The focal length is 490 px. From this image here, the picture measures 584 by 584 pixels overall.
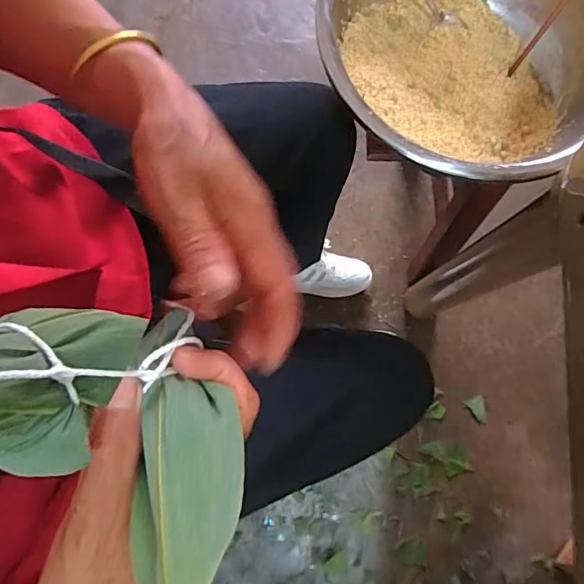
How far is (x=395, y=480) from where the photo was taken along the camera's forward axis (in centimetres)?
93.4

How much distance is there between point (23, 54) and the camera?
0.906 feet

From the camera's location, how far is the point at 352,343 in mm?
531

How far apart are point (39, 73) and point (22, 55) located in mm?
13

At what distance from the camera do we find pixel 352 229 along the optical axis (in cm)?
102.1

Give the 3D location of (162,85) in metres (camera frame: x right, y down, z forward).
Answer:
(-0.065, -0.106, 0.237)

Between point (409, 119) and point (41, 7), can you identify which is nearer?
point (41, 7)

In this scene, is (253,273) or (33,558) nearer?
(253,273)

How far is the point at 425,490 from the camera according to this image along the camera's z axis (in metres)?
0.934

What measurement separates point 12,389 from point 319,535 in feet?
2.819

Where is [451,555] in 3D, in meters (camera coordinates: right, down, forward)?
(0.281, 0.444, 0.917)

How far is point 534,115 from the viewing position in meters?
0.516

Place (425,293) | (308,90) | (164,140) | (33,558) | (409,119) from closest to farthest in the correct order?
(164,140)
(33,558)
(409,119)
(308,90)
(425,293)

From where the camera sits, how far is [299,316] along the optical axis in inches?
9.49

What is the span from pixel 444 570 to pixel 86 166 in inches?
35.03

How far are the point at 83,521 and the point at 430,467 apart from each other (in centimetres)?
84.3

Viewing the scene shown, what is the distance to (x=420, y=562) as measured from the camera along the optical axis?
904mm

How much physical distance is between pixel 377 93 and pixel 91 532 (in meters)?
0.431

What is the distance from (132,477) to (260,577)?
82.3 cm

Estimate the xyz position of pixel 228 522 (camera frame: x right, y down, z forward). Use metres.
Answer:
(-0.021, 0.076, 0.183)

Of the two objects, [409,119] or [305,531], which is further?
[305,531]

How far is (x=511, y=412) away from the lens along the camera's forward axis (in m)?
0.953

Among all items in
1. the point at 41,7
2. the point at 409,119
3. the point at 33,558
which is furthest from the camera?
the point at 409,119
